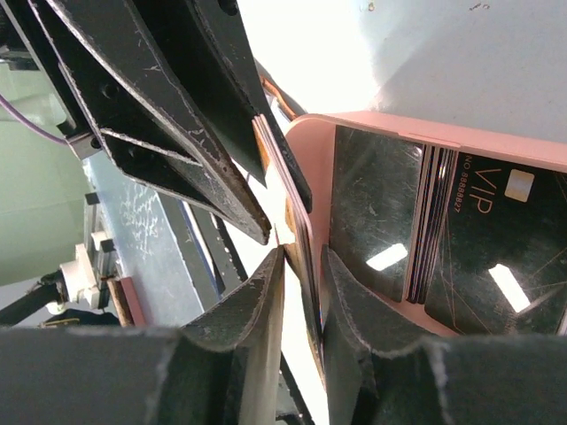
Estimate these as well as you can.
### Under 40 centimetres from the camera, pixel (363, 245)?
Yes.

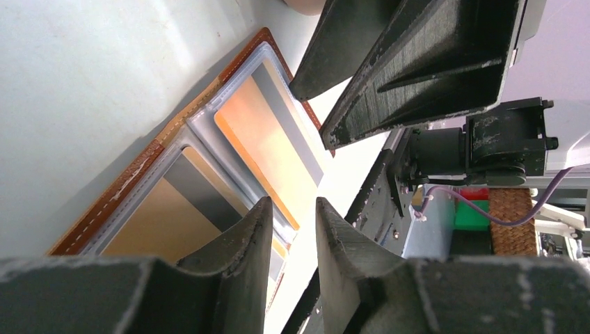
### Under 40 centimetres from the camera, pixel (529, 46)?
No.

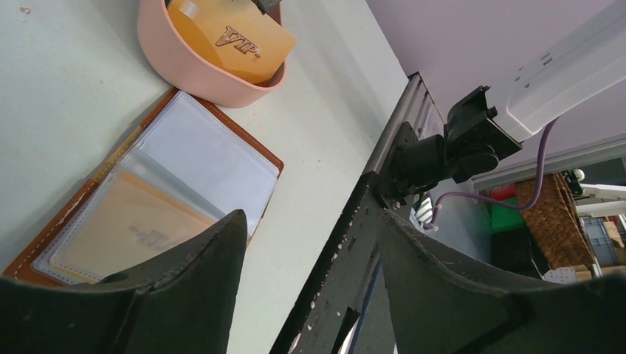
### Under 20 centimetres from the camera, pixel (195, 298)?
Yes.

